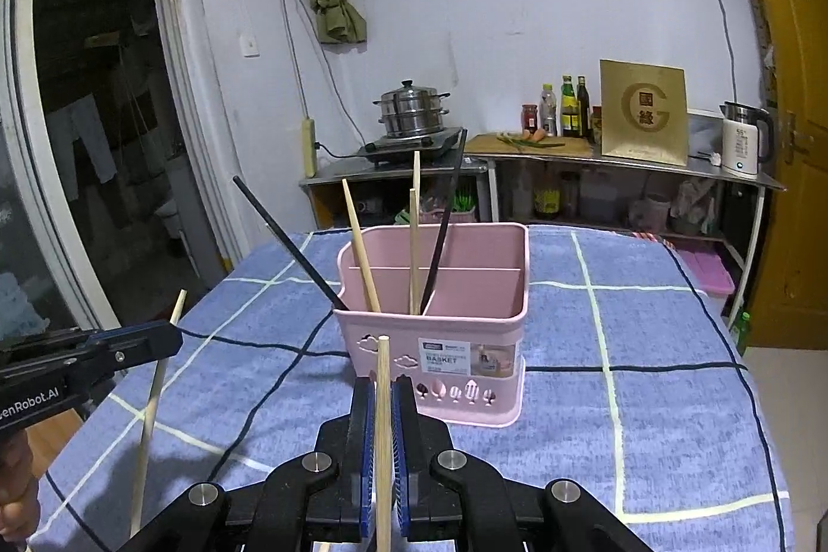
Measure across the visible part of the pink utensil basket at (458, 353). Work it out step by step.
Real size ≈ 13.7 cm
Edge pixels: (336, 317), (523, 325)
Size in pixels = √((523 − 336)² + (325 − 317)²) = 187 px
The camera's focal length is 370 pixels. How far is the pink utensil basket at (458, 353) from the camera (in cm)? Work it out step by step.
Distance = focal length × real size ÷ size in pixels = 370 × 13.7 ÷ 187 = 27.1 cm
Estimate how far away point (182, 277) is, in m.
2.551
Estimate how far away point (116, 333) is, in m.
0.151
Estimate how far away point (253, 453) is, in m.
0.300
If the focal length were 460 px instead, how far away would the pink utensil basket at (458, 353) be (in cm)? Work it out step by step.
Distance = focal length × real size ÷ size in pixels = 460 × 13.7 ÷ 187 = 33.7 cm
